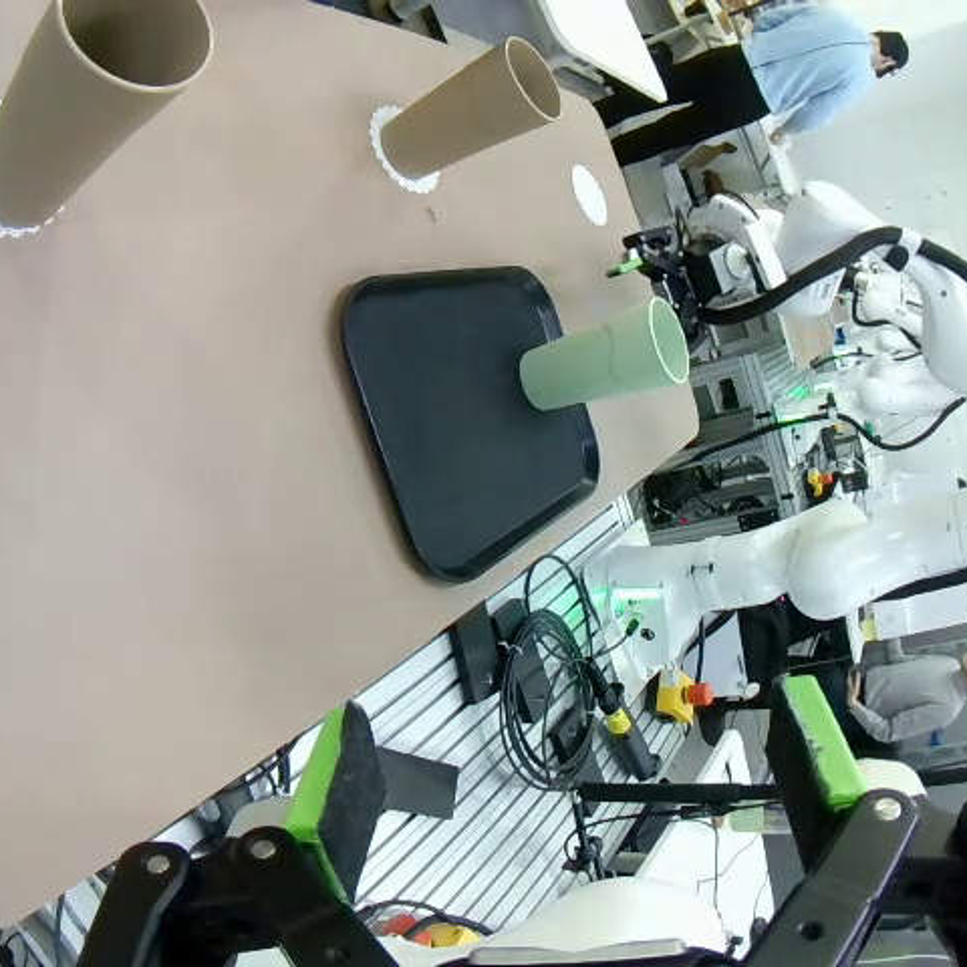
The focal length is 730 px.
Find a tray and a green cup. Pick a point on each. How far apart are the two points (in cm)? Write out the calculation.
Tray: at (484, 468), depth ≈ 67.0 cm
Green cup: at (637, 353), depth ≈ 67.6 cm
Gap in the image plane ≈ 18.0 cm
Depth gap = 67.6 - 67.0 = 0.6 cm
Distance = √(gap in the image plane² + depth gap²) = √(18.0² + 0.6²) = 18.0 cm
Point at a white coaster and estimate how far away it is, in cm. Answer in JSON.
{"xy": [589, 190], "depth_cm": 100.7}
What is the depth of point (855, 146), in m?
4.270
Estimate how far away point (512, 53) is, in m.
0.573
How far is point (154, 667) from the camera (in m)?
0.375
